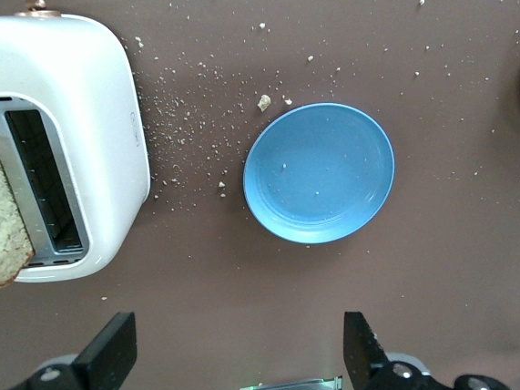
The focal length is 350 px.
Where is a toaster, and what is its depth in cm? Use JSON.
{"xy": [53, 96], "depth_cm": 25.3}
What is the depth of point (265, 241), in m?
0.518
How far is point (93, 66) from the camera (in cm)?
29.2
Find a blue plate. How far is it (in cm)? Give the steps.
Position in the image: (320, 166)
Edges: (244, 173), (393, 173)
Size in pixels = 393 − 244 = 149 px
Physical size ≈ 19.5 cm
Depth = focal length × physical size / size in pixels = 350 × 19.5 / 149 = 45.8 cm
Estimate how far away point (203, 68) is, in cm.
40.7
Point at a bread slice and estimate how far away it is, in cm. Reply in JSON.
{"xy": [0, 246], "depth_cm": 26.8}
